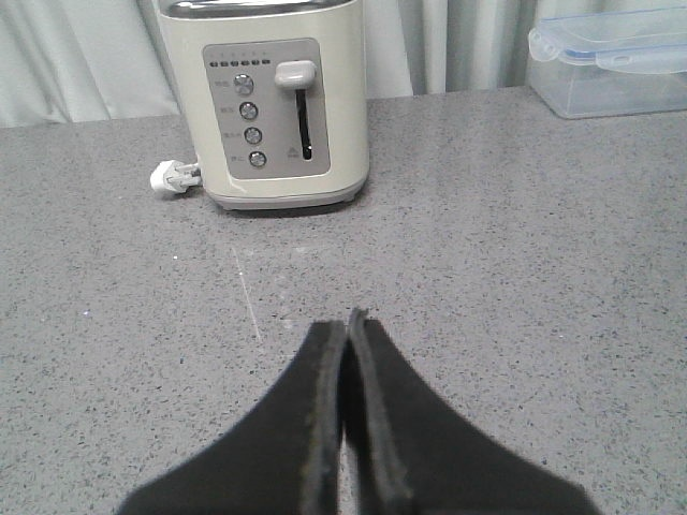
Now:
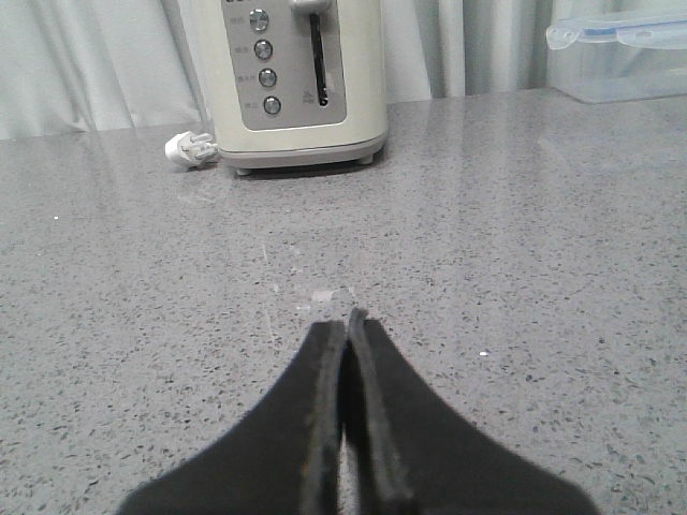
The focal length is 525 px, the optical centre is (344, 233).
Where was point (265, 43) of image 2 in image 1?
[250, 105]
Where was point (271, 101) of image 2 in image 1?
[256, 155]
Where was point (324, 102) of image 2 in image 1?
[309, 156]
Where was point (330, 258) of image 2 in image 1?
hidden
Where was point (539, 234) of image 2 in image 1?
[503, 317]
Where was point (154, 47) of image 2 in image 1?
[127, 42]
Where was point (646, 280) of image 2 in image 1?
[589, 386]
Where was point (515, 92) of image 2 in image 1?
[495, 92]
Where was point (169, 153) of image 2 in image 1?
[154, 185]
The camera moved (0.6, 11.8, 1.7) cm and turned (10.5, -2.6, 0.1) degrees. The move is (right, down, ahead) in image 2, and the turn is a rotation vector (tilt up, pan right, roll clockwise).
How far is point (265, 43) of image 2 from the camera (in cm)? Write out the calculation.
In image 1: (250, 105)
Lens distortion: small
Without the rotation = (250, 105) rotated by (-10.5, 2.6, -0.1) degrees = (277, 204)
Parallax in y = 204 - 43 = 161 px
Pixels from centre = 204 - 233 = -29 px
Depth = (focal length * move down - pixels from centre * move ahead) / parallax = (525 * 11.8 - (-29) * 1.7) / 161 = (6195 - (-49.3)) / 161 = 6244.3 / 161 = 38.8 cm
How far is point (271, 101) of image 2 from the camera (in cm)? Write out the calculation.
In image 1: (256, 155)
Lens distortion: small
Without the rotation = (256, 155) rotated by (-10.5, 2.6, -0.1) degrees = (281, 252)
Parallax in y = 252 - 101 = 151 px
Pixels from centre = 252 - 233 = 19 px
Depth = (focal length * move down - pixels from centre * move ahead) / parallax = (525 * 11.8 - 19 * 1.7) / 151 = (6195 - 32.3) / 151 = 6162.7 / 151 = 40.8 cm
